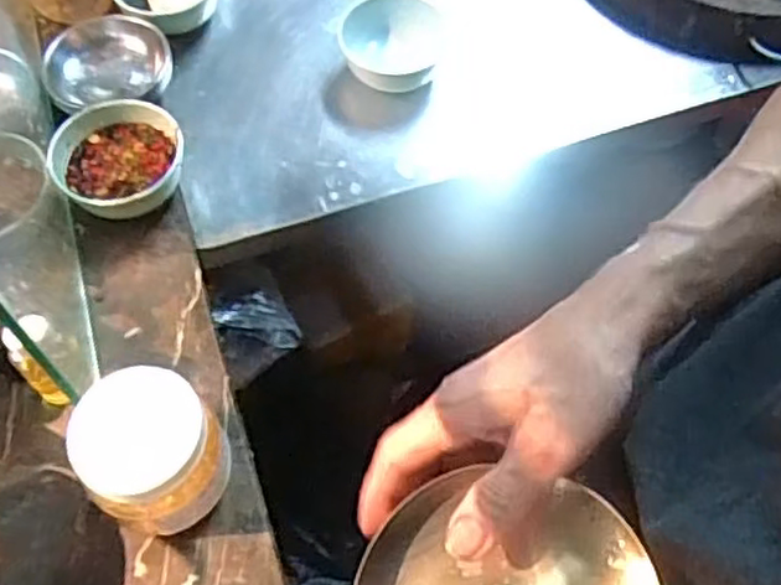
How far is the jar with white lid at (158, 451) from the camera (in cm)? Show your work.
Opposite edges: (148, 365), (149, 534)
Physical span ≈ 10.4 cm
Apparent span = √((149 − 148)² + (534 − 365)²) = 169 px
Focal length ≈ 830 px
Depth = focal length × physical span ÷ apparent span = 830 × 10.4 ÷ 169 = 51.1 cm
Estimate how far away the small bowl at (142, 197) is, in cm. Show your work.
Opposite edges: (46, 158), (183, 158)
Physical span ≈ 11.2 cm
Apparent span = 183 − 46 = 137 px
Depth = focal length × physical span ÷ apparent span = 830 × 11.2 ÷ 137 = 67.9 cm
